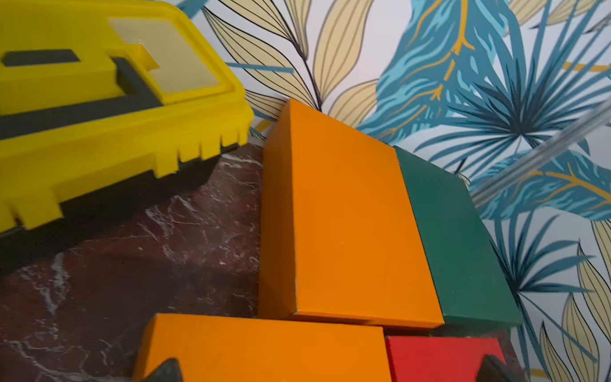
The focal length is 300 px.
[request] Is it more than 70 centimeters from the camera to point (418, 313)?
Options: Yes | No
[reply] No
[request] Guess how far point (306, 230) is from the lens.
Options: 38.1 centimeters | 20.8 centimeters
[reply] 38.1 centimeters
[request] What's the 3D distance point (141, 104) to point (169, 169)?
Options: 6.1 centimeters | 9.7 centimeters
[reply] 6.1 centimeters
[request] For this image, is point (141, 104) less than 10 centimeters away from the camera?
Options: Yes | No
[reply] No
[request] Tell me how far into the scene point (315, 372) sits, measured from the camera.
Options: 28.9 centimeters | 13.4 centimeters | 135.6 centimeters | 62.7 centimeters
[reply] 28.9 centimeters
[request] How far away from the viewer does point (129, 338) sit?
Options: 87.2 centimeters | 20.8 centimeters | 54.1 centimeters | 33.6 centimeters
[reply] 33.6 centimeters
